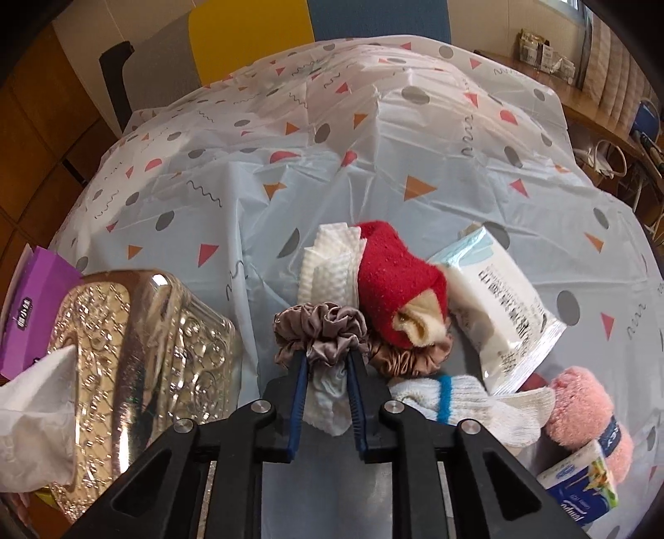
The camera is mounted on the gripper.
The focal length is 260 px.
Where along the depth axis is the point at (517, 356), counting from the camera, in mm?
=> 119 millimetres
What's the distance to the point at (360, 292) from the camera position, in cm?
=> 12.7 centimetres
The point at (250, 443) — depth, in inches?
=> 2.4 inches
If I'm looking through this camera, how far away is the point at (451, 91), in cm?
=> 20.6 centimetres
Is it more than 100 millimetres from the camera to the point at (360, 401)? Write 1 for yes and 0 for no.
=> 0
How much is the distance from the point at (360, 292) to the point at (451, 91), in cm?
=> 28.3 centimetres
